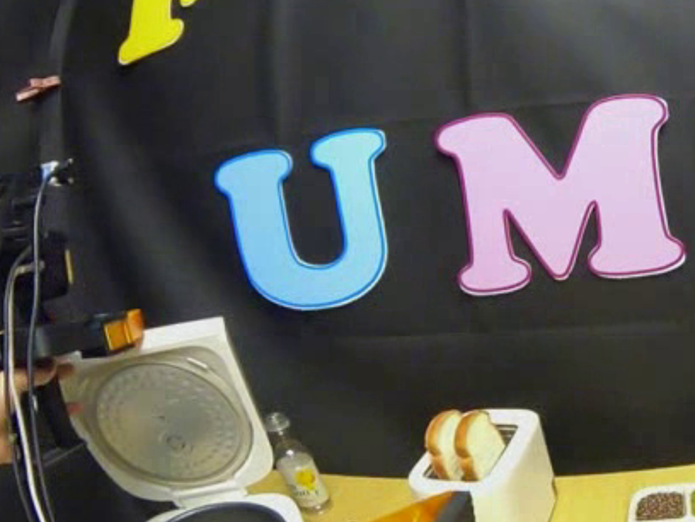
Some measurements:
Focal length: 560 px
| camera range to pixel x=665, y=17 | 0.670m |
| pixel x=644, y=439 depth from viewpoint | 0.778m |
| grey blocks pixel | Grey blocks not visible |
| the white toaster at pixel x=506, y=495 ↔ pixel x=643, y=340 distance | 0.393m |
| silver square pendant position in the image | Silver square pendant not found |
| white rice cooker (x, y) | x=191, y=481 |
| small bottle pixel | x=293, y=466 |
